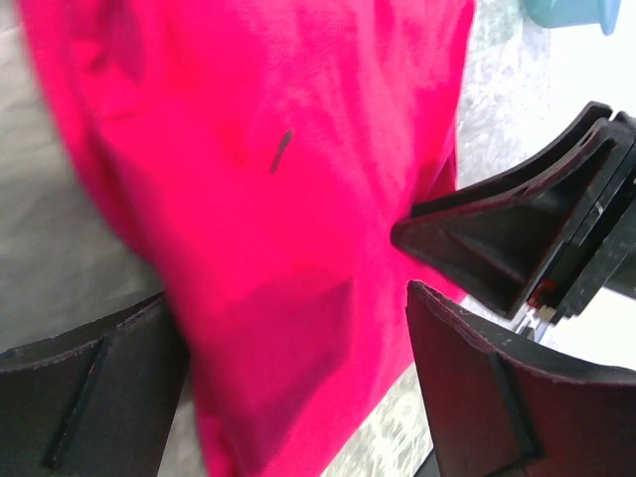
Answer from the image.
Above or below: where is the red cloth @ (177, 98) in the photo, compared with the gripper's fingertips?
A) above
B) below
A
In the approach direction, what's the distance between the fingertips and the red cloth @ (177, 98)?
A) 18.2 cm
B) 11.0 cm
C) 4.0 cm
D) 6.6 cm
C
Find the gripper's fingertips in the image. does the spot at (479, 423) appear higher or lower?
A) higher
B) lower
B
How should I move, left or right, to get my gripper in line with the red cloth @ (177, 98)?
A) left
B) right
A
